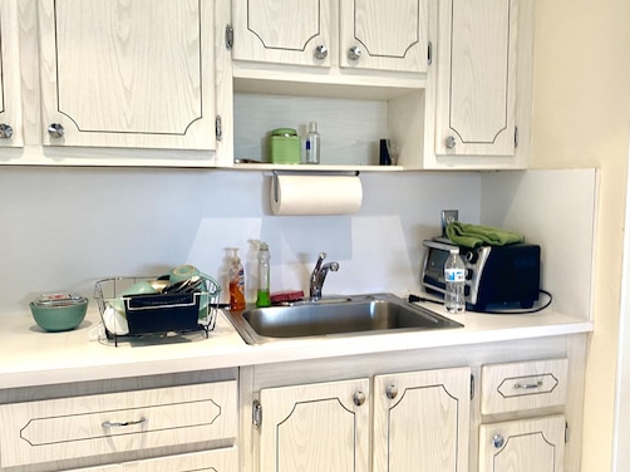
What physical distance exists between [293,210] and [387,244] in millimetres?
475

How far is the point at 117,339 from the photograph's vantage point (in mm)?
1538

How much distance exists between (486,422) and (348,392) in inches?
18.8

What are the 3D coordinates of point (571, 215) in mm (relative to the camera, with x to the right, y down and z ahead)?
(822, -66, 1824)

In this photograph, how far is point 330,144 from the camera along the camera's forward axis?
2142 millimetres

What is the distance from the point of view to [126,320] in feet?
5.02

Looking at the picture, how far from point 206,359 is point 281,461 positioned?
35 centimetres

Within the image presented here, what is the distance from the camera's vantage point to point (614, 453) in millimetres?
1701

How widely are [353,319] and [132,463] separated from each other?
0.92 meters

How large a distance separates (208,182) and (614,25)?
1.36 meters

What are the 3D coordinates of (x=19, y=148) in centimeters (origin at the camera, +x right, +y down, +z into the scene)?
(-77, -23, 155)

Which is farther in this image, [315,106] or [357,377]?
[315,106]

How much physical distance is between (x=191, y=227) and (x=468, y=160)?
0.98m

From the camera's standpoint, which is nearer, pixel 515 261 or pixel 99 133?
pixel 99 133

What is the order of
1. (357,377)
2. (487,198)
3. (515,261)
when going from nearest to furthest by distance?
(357,377)
(515,261)
(487,198)

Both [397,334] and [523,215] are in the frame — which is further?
[523,215]

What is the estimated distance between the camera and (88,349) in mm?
1469

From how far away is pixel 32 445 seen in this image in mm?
1348

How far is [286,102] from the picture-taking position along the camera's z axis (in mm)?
2077

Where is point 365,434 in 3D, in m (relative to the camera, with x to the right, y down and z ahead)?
(0.14, 0.55, 1.59)

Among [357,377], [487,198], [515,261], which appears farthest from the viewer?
[487,198]

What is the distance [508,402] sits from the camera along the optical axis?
1.72 meters

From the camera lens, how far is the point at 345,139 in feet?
7.08
